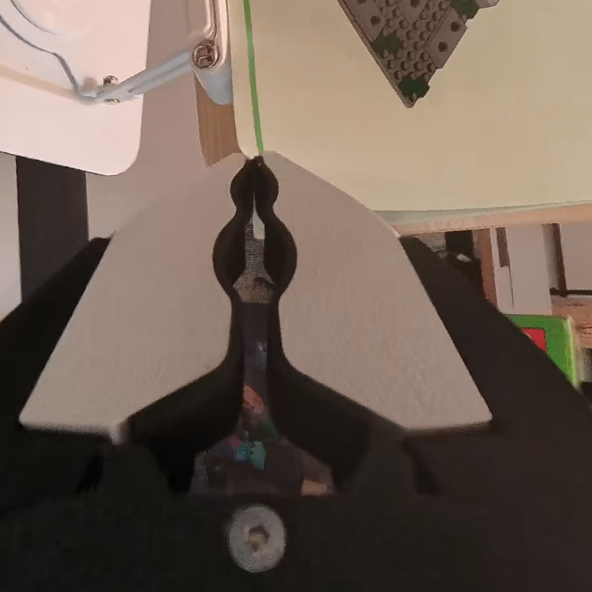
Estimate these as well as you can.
Point <143, 61> is at a depth of 34.2 cm.
Depth comparison of point <102, 417> and point <314, 127>: the farther is point <314, 127>.
Between point <80, 172> and point <512, 141>, the nearer to the camera turns out to be point <512, 141>.
Point <249, 248> lies at roughly 57.4 cm from the camera.
The z-distance from the camera to point <226, 192> is 10.6 cm.
As the crow flies, point <80, 172> to point <143, 61> is 10.5 cm.
The direct distance between point <512, 141> and point <314, 127> works out to 7.1 cm.
The direct distance between point <102, 417> and point <226, 192> works out to 5.6 cm.
